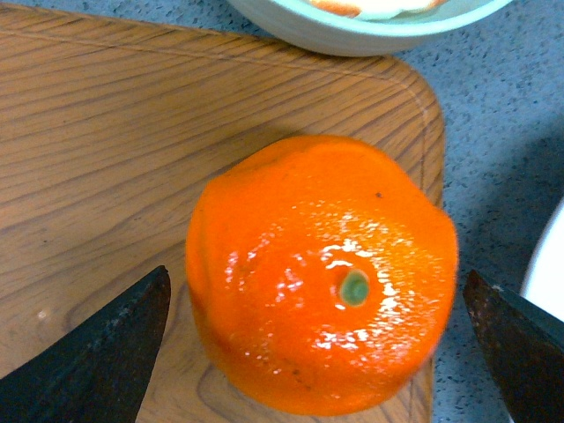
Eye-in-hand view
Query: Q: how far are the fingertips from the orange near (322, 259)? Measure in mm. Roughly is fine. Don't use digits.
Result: Twenty-nine millimetres.
